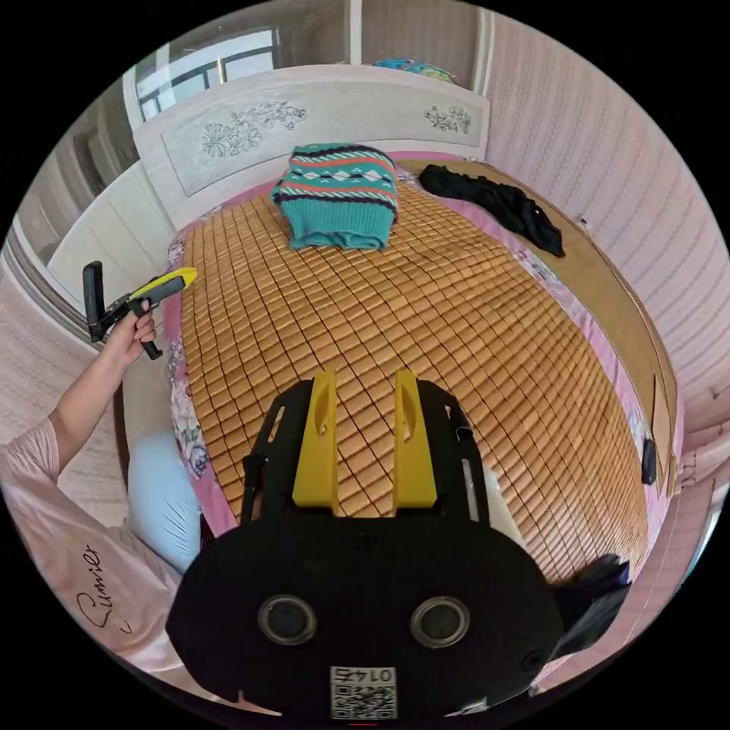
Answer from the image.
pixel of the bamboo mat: 456,342
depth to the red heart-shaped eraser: Red heart-shaped eraser not found
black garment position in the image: 494,205
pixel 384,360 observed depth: 364 mm
